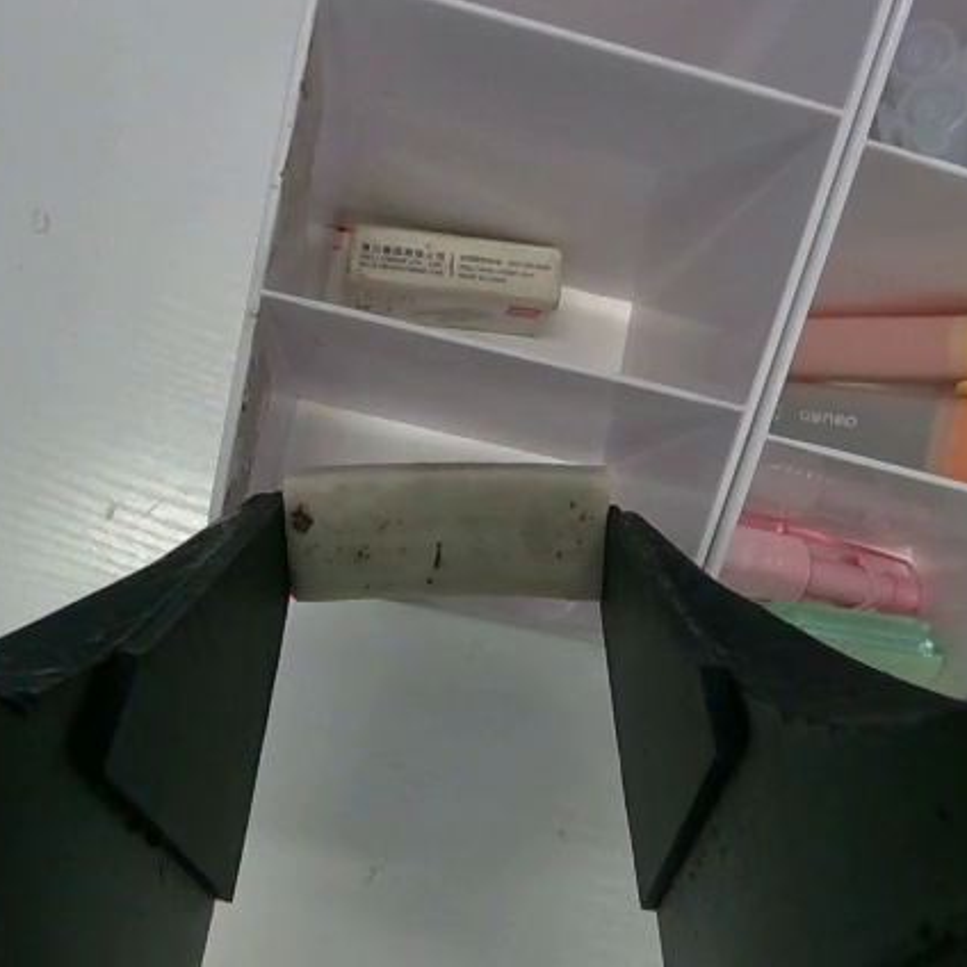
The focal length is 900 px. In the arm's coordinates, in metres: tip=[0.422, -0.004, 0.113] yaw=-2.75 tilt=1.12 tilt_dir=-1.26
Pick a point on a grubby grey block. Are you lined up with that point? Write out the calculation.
Grubby grey block: at (450, 530)
Going straight down, the gripper lands at: (442, 527)
Error right in the image ~ 0.001 m
Error up in the image ~ -0.001 m
Image right, in the arm's axes = (cos(yaw), sin(yaw)) = (cos(-2.75), sin(-2.75)) = (-0.924, -0.382)
Image up, in the arm's axes = (-sin(yaw), cos(yaw)) = (0.382, -0.924)
Move = error right * image right + error up * image up = 0.001 * (-0.924, -0.382) + (-0.001) * (0.382, -0.924) = (-0.001, 0.001) m
Target = tip + move = (0.422, -0.004) + (-0.001, 0.001) = (0.421, -0.003) m
Distance to move = sqrt((-0.001)**2 + 0.001**2) = 0.001 m
Lined up (within 0.02 m)? 0.001 < 0.02, so yes
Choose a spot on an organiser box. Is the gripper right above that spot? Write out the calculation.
Organiser box: at (279, 283)
Going straight down, the gripper lands at: (442, 527)
Error right in the image ~ -0.030 m
Error up in the image ~ 0.047 m
Image right, in the arm's axes = (cos(yaw), sin(yaw)) = (cos(-2.75), sin(-2.75)) = (-0.924, -0.382)
Image up, in the arm's axes = (-sin(yaw), cos(yaw)) = (0.382, -0.924)
Move = error right * image right + error up * image up = -0.030 * (-0.924, -0.382) + 0.047 * (0.382, -0.924) = (0.046, -0.032) m
Target = tip + move = (0.422, -0.004) + (0.046, -0.032) = (0.468, -0.036) m
Distance to move = sqrt(0.046**2 + (-0.032)**2) = 0.056 m
Lined up (within 0.02 m)? 0.056 >= 0.02, so no
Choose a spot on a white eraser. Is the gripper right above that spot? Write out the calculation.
White eraser: at (445, 272)
Going straight down, the gripper lands at: (442, 527)
Error right in the image ~ 0.007 m
Error up in the image ~ 0.071 m
Image right, in the arm's axes = (cos(yaw), sin(yaw)) = (cos(-2.75), sin(-2.75)) = (-0.924, -0.382)
Image up, in the arm's axes = (-sin(yaw), cos(yaw)) = (0.382, -0.924)
Move = error right * image right + error up * image up = 0.007 * (-0.924, -0.382) + 0.071 * (0.382, -0.924) = (0.021, -0.068) m
Target = tip + move = (0.422, -0.004) + (0.021, -0.068) = (0.443, -0.072) m
Distance to move = sqrt(0.021**2 + (-0.068)**2) = 0.071 m
Lined up (within 0.02 m)? 0.071 >= 0.02, so no
